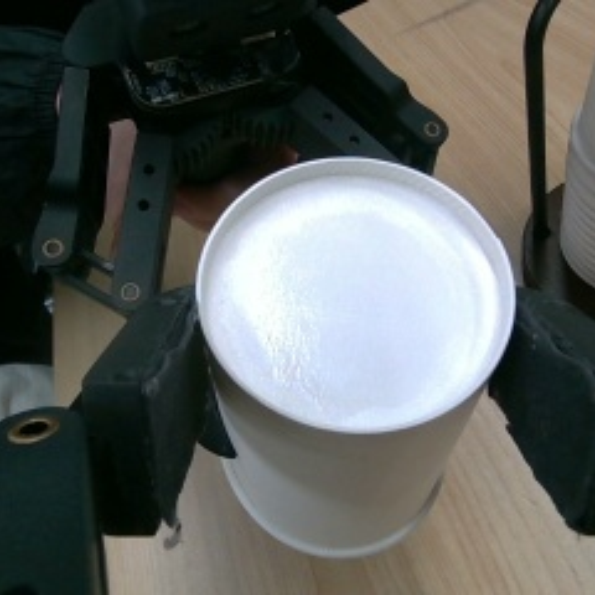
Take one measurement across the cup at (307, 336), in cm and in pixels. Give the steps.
Real size ≈ 4.8 cm
Endpoints: (197, 286), (470, 411)
Size in the image = sqrt((470 - 197)^2 + (411 - 286)^2) = 300 px
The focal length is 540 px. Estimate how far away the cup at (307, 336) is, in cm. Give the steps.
Distance = focal length * real size / size in the image = 540 * 4.8 / 300 = 8.6 cm
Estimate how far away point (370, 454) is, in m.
0.08
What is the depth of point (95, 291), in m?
0.14
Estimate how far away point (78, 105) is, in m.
0.14
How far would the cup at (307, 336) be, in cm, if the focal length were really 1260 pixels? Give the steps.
Distance = focal length * real size / size in the image = 1260 * 4.8 / 300 = 20.2 cm
